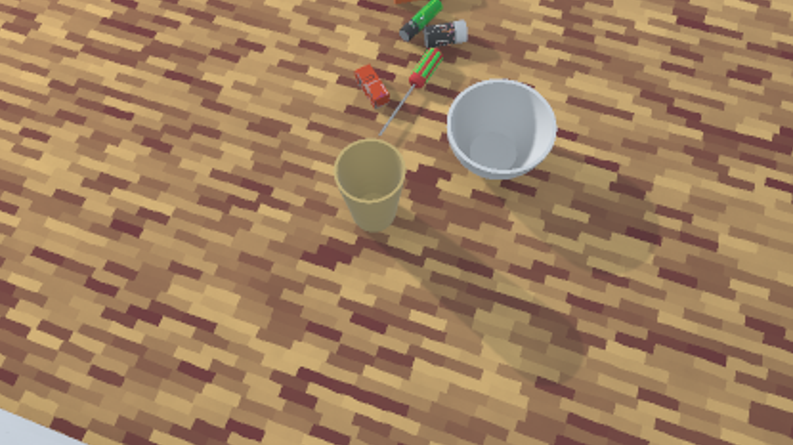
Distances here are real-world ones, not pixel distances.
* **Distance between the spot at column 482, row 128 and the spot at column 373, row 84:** 0.140 meters
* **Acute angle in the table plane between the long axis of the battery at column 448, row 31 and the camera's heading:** 80°
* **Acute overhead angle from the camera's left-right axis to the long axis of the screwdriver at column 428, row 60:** 59°
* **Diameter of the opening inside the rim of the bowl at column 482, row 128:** 0.108 meters
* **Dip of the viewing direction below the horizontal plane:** 67°
